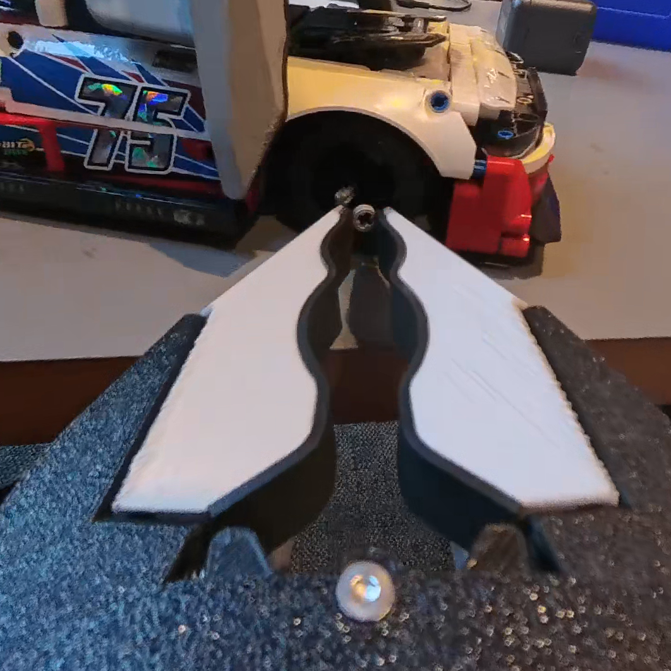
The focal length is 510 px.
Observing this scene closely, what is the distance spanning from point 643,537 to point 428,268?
0.061 m

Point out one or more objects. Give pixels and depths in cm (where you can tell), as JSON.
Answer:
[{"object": "small silver pin", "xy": [362, 218]}, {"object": "car", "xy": [170, 112], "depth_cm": 14.3}]

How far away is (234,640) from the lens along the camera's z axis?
0.175 feet

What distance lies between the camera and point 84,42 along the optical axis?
145mm

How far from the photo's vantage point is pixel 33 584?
0.063 meters

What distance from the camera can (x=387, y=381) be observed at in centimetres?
14.1

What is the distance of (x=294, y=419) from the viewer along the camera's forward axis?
0.255 feet

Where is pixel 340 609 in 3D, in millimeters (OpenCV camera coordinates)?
(1, 26, 55)

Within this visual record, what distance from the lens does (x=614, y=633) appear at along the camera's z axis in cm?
5.1

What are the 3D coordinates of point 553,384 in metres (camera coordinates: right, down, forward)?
(0.035, 0.007, 0.081)

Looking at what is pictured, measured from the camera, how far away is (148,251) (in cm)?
15.8

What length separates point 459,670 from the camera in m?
0.050

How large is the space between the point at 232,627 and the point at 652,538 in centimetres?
4.8
